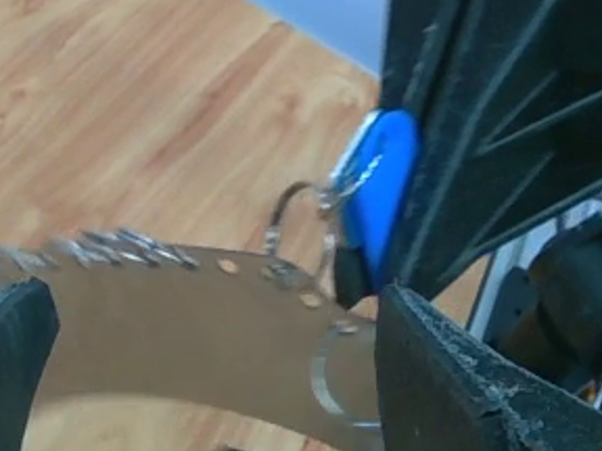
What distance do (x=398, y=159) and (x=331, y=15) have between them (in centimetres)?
74.8

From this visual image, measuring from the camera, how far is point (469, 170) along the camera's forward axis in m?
0.188

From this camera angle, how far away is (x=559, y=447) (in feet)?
0.292

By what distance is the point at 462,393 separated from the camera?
0.103 m

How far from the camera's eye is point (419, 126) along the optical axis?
0.610 feet

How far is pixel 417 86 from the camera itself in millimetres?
188

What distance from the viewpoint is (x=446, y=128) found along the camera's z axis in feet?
0.598

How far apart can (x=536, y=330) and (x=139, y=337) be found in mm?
471

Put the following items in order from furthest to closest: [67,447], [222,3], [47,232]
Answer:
[222,3], [47,232], [67,447]

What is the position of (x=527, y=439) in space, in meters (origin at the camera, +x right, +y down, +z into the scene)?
(0.022, 0.021, 0.090)

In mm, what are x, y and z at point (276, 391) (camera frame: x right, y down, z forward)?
(-6, 36, 197)

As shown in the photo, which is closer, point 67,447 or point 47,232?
point 67,447

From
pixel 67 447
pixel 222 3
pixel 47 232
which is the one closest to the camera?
pixel 67 447

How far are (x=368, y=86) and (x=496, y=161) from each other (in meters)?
0.643

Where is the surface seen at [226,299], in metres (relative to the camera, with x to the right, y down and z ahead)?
(-0.016, 0.016, 0.190)

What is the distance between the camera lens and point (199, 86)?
0.737 meters

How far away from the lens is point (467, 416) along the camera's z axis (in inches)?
3.88

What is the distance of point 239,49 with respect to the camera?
0.788 metres

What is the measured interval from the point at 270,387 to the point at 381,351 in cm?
6.0

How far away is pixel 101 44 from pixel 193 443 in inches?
13.75

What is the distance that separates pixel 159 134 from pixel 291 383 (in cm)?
50.8

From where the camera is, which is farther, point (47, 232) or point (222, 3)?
point (222, 3)
